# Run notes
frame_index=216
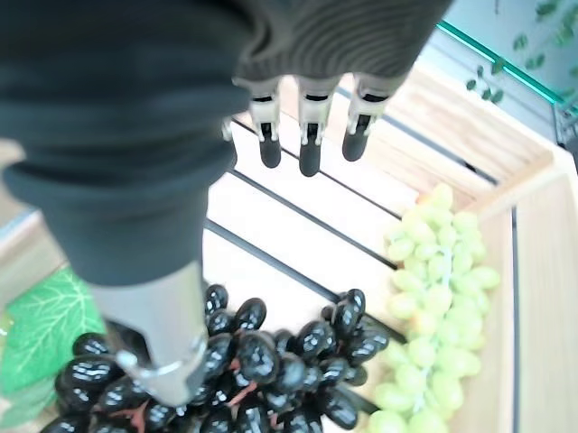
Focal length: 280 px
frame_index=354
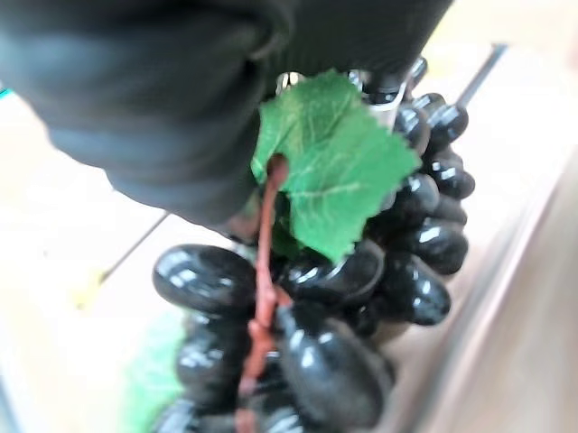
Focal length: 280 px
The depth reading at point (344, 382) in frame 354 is 6.9 centimetres.
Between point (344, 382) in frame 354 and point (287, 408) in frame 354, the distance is 1.8 centimetres.
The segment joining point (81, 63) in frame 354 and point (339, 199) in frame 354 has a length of 6.7 centimetres.
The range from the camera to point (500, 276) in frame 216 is 27.8 centimetres.
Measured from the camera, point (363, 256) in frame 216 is 31.5 centimetres away.
